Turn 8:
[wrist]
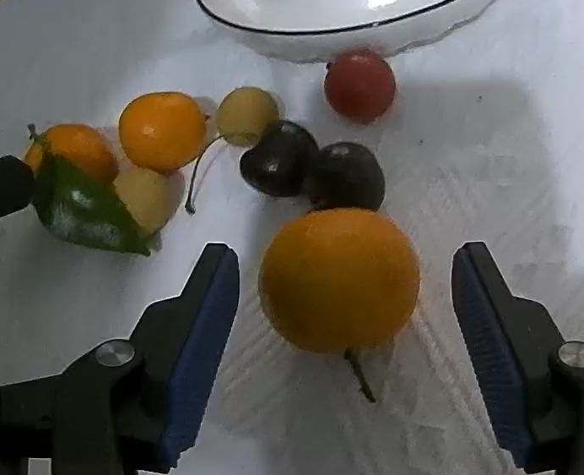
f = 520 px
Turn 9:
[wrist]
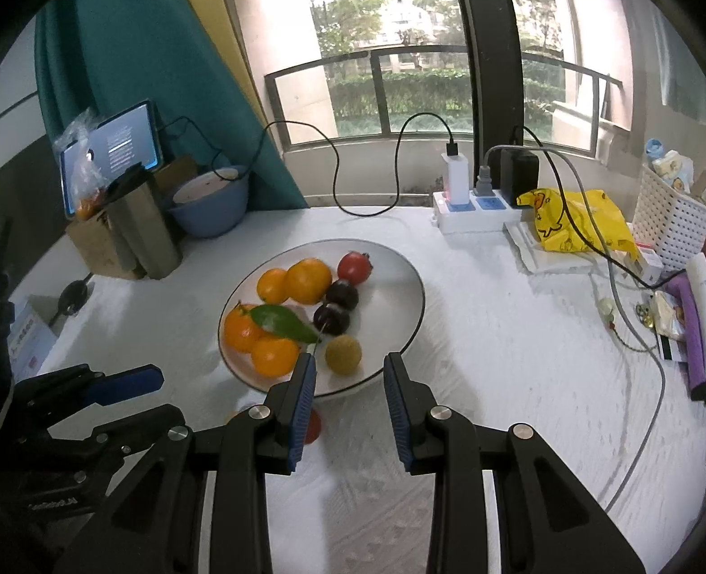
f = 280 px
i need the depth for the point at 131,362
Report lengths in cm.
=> 23.5 centimetres.
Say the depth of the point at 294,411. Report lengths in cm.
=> The point at 294,411 sits about 7.9 centimetres away.
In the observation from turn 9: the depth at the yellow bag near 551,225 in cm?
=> Close to 22.2 centimetres.
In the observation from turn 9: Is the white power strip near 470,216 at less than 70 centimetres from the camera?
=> yes
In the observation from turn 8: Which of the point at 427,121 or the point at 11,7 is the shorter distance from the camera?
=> The point at 427,121 is nearer the lens.
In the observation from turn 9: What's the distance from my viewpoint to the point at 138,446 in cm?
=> Looks like 8.7 centimetres.
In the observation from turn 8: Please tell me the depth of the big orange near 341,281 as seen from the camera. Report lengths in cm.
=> I'd estimate 12.6 centimetres.
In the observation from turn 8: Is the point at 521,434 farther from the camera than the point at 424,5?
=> no
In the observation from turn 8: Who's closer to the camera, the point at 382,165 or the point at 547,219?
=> The point at 547,219 is the nearer one.
